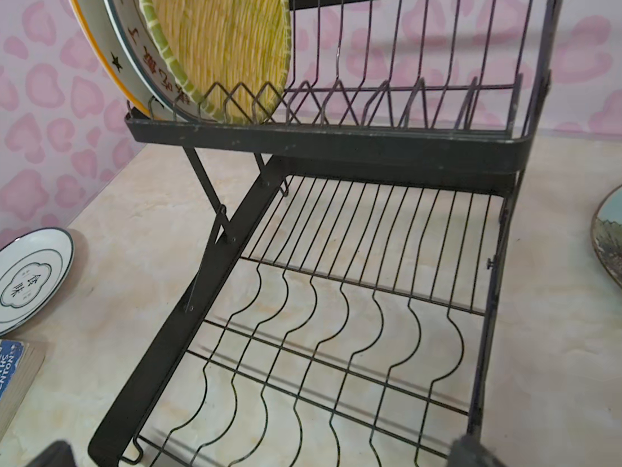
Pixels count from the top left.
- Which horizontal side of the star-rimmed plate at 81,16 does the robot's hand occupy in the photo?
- right
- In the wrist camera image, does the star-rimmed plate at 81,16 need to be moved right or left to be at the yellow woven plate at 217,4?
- right
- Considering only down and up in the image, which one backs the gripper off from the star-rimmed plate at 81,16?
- down
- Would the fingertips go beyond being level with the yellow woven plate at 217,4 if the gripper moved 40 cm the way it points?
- yes
